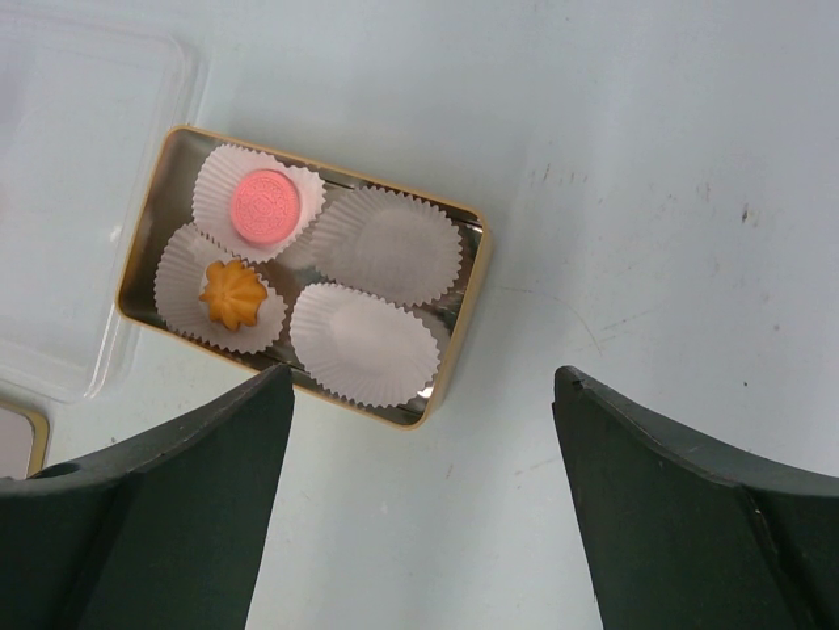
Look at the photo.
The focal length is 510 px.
### Which image half, right or left, should the arm drop a lid in so it shares a side with the orange flower-shaped cookie @ (234,294)?
left

### The pink cookie @ (266,200) should sit in the middle of the final image. Trimming is not allowed, only adding canvas: which side, left or right?
left

### To get the orange flower-shaped cookie @ (234,294) more centred, should the arm rotate the camera a bit left?
yes

